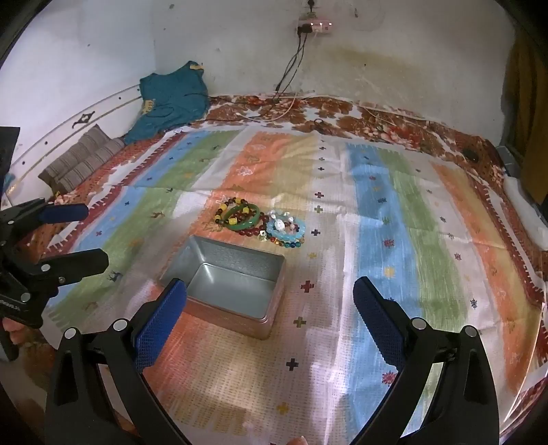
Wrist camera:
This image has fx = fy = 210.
What is the distance between the surface at (x=255, y=226) and the surface at (x=285, y=232), measured point to point? Use a full sentence.
Answer: A straight line from the surface at (x=255, y=226) to the surface at (x=285, y=232) would be 5.9 cm long.
Checking: how far is the surface at (x=171, y=97) from my camera right now? Use a full sentence.
Answer: The camera sees the surface at (x=171, y=97) at a depth of 84.1 cm.
Depth ordering question: the surface at (x=166, y=263) in front of the surface at (x=255, y=226) relative to the camera?
Answer: yes
camera to the surface at (x=298, y=199) distance pls
Use a full sentence.
Answer: The z-distance from the camera to the surface at (x=298, y=199) is 41.7 cm.
How far from the surface at (x=388, y=200) is the surface at (x=213, y=102)? Use a full sentence.
Answer: The actual distance between the surface at (x=213, y=102) and the surface at (x=388, y=200) is close to 97.2 cm.
Need depth of the surface at (x=388, y=200) from the camera. Use a full sentence.
Answer: The camera's distance to the surface at (x=388, y=200) comes out to 41.7 cm.
I want the one farther from the camera, the surface at (x=285, y=232) or the surface at (x=213, y=102). Use a full sentence.
Answer: Comparing the surface at (x=213, y=102) and the surface at (x=285, y=232), the more distant object is the surface at (x=213, y=102).
In the actual world, the surface at (x=171, y=97) is how far from the surface at (x=166, y=263)? Reply in plain English.
Answer: Straight-line distance, the surface at (x=171, y=97) to the surface at (x=166, y=263): 95.1 cm.
